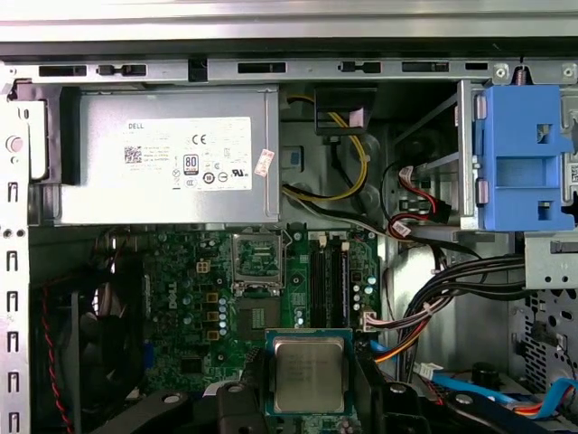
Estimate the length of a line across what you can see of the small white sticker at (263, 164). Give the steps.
Real size ≈ 1.5 cm
Opposite edges: (259, 174), (269, 150)
Size in pixels = √((269 − 259)² + (174 − 150)²) = 26 px
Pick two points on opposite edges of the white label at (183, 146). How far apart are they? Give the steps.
Real size ≈ 4.2 cm
Opposite edges: (183, 118), (185, 190)
Size in pixels = √((185 − 183)² + (190 − 118)²) = 72 px
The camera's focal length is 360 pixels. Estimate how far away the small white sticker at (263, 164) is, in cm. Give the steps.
Distance from the camera = focal length × real size ÷ size in pixels = 360 × 1.5 ÷ 26 = 20.8 cm
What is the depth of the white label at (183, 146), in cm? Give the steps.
Distance from the camera = focal length × real size ÷ size in pixels = 360 × 4.2 ÷ 72 = 21.0 cm
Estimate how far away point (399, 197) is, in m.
0.357
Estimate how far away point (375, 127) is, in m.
0.358
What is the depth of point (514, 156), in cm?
19.7
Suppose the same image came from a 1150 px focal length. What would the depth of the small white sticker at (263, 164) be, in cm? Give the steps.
Distance from the camera = focal length × real size ÷ size in pixels = 1150 × 1.5 ÷ 26 = 66.3 cm
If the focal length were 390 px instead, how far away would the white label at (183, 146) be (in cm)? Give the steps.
Distance from the camera = focal length × real size ÷ size in pixels = 390 × 4.2 ÷ 72 = 22.8 cm
